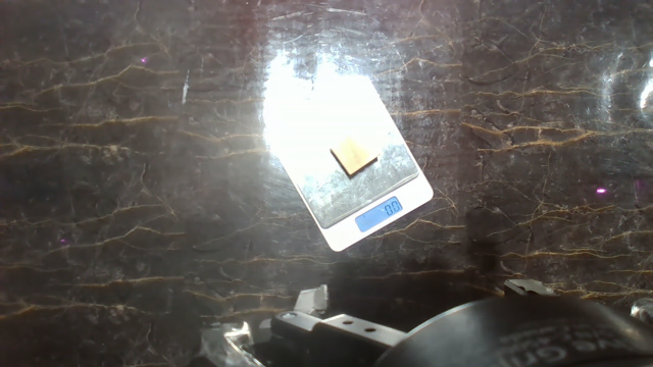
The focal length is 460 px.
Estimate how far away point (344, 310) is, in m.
0.42
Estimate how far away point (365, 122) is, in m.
0.41
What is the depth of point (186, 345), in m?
0.43
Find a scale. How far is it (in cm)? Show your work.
Pixel: (324, 108)
Opposite edges: (288, 59), (383, 225)
Apparent span = √((383 − 288)² + (225 − 59)²) = 191 px
Real span ≈ 17.4 cm
Depth = focal length × real span ÷ apparent span = 460 × 17.4 ÷ 191 = 41.9 cm
